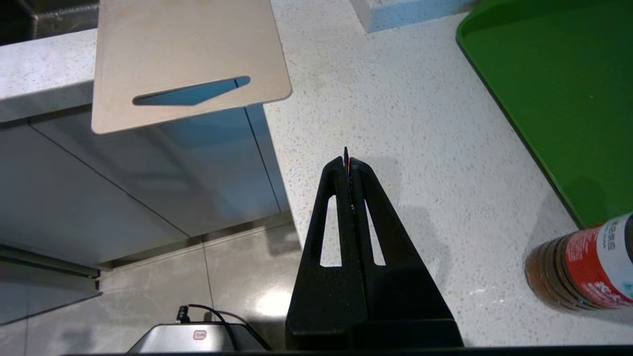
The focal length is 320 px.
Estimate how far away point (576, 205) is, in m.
0.333
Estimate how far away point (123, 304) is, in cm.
104.1
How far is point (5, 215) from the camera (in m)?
0.625
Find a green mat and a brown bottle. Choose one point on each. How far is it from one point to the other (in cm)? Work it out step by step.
Green mat: pixel (559, 94), depth ~ 40.0 cm
Brown bottle: pixel (583, 269), depth ~ 23.5 cm
Difference in the image plane ~ 20.6 cm
Depth difference = 40.0 - 23.5 = 16.5 cm
Distance = sqrt(difference in the image plane**2 + depth difference**2) = sqrt(20.6**2 + 16.5**2) = 26.4 cm
